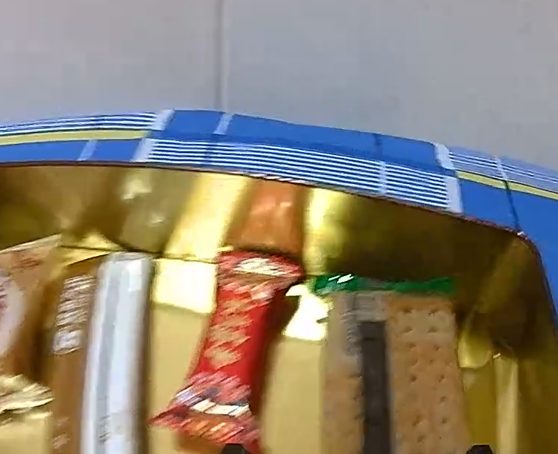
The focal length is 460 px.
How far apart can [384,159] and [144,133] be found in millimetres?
141

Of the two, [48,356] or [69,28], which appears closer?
[48,356]

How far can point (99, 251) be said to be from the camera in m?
0.20

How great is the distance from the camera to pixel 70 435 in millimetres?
134

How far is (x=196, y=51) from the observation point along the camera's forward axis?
0.940ft

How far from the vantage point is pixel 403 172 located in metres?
0.25

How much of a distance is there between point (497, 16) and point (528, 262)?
0.18 meters

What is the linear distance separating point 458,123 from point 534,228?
0.11 m

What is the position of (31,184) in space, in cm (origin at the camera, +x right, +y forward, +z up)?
(-11.0, 18.2, 2.4)

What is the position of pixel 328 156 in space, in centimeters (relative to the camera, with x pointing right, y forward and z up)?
(2.7, 25.5, 4.0)

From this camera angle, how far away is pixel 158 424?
0.457 feet

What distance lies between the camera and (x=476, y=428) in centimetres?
14.9

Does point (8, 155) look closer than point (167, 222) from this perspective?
No

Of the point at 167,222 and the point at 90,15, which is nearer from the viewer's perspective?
the point at 167,222

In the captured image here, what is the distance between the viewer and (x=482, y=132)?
302mm

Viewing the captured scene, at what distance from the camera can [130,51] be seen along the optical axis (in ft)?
0.94

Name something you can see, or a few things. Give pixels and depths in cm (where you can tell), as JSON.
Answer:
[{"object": "gold-lined box", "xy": [537, 349], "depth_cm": 13.1}, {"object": "clear cracker pack", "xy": [396, 401]}, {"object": "white-and-tan pack", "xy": [100, 401], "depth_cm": 14.4}, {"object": "red bar", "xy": [230, 364], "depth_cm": 14.8}]

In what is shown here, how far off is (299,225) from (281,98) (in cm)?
15.7
